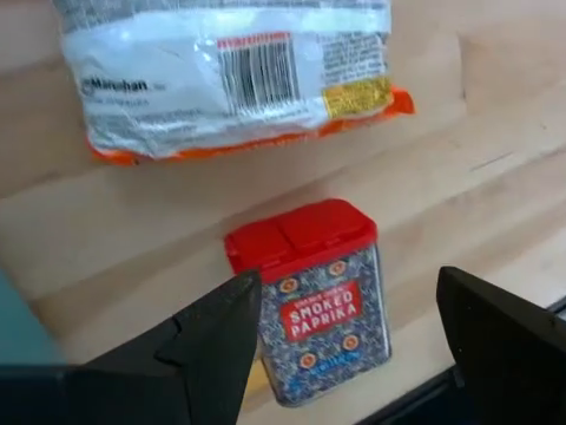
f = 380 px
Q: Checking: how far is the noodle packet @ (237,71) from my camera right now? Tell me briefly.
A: The depth of the noodle packet @ (237,71) is 13.4 centimetres.
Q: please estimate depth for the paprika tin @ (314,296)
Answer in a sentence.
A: From where the picture was taken, the paprika tin @ (314,296) is about 16.9 centimetres away.
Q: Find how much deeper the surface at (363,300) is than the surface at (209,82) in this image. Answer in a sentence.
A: How much farther the surface at (363,300) is than the surface at (209,82) from the camera: 4.6 centimetres.
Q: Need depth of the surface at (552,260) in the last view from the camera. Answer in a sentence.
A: The camera is separated from the surface at (552,260) in the last view by 28.0 centimetres.
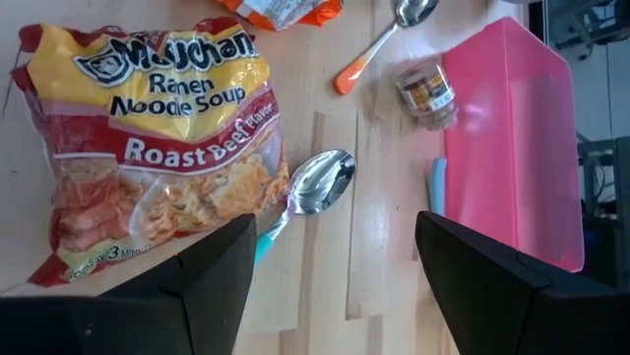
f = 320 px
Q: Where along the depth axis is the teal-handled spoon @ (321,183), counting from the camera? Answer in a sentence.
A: Relative to the camera, the teal-handled spoon @ (321,183) sits at a depth of 22.2 centimetres.
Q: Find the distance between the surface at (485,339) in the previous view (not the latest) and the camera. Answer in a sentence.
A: The z-distance from the camera to the surface at (485,339) in the previous view (not the latest) is 7.8 centimetres.
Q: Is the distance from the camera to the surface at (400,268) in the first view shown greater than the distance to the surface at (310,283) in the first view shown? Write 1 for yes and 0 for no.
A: 1
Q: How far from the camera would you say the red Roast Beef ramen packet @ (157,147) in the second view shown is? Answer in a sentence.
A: The range from the camera to the red Roast Beef ramen packet @ (157,147) in the second view shown is 13.7 centimetres.
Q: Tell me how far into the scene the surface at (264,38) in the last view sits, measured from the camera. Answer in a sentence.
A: The camera is separated from the surface at (264,38) in the last view by 22.2 centimetres.
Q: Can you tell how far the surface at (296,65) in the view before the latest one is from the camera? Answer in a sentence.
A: The range from the camera to the surface at (296,65) in the view before the latest one is 14.3 centimetres.
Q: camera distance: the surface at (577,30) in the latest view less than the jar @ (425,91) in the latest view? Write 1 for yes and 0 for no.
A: 0
